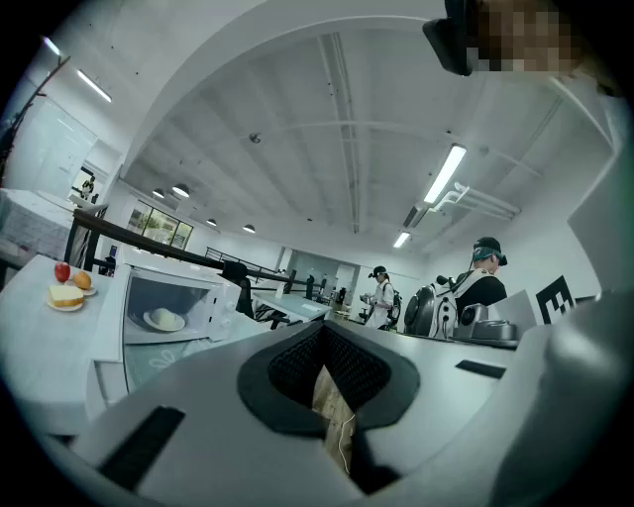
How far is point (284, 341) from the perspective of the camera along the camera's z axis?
8.3cm

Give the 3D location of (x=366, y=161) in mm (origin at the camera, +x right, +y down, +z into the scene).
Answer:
(907, -1724, 2587)

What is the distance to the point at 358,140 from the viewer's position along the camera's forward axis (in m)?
2.171

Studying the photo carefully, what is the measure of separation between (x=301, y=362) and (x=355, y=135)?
289.1 centimetres

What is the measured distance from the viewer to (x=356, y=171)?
113.27 inches

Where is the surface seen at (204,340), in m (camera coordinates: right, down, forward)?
(-0.465, 0.365, 0.467)

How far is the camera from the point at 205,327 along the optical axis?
1.569 ft

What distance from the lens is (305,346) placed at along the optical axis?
8.9cm

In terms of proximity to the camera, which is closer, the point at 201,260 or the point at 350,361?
the point at 350,361

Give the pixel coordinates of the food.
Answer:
[165, 320]

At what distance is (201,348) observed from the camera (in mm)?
413

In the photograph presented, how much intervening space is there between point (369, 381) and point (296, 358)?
0.045m

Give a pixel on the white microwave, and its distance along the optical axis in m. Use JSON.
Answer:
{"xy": [214, 296], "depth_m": 0.512}

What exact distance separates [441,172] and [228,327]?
2766mm

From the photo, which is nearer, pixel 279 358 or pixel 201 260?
pixel 279 358

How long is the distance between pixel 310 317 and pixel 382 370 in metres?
1.569

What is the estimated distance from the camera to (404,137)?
6.067 ft

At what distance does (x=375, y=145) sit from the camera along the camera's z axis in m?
2.179
